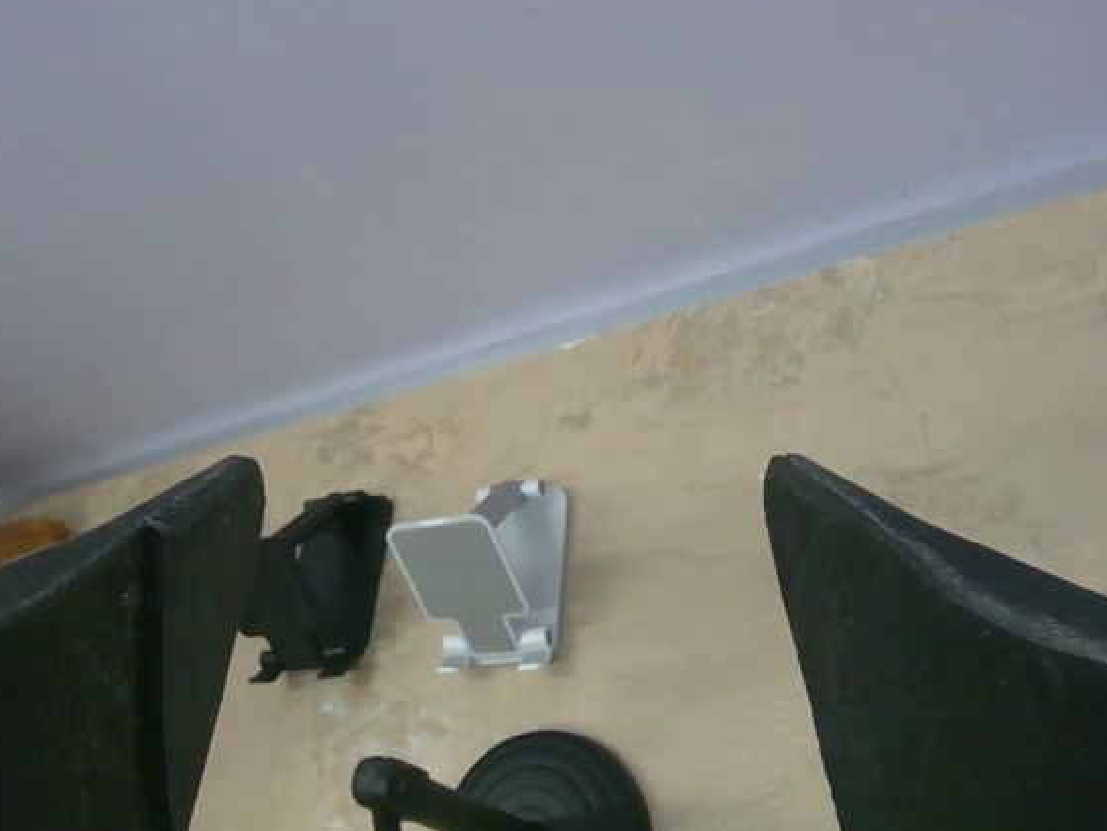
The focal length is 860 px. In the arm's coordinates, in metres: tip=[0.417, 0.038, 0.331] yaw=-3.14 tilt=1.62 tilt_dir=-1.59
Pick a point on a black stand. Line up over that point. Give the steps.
Black stand: at (550, 792)
Going straight down, the gripper lands: below the picture
Gap right in the picture ≈ -0.138 m
Gap up in the picture ≈ 0.043 m
Picture right, in the arm's axes = (cos(yaw), sin(yaw)) = (cos(-3.14), sin(-3.14)) = (-1.000, -0.002)
Picture up, in the arm's axes = (-sin(yaw), cos(yaw)) = (0.002, -1.000)
Move = gap right * picture right + gap up * picture up = -0.138 * (-1.000, -0.002) + 0.043 * (0.002, -1.000) = (0.138, -0.043) m
Target = tip + move = (0.417, 0.038) + (0.138, -0.043) = (0.555, -0.005) m
Length of the move = sqrt(0.138^2 + (-0.043)^2) = 0.145 m
Already lined up (within 0.02 m)? 0.145 >= 0.02, so no
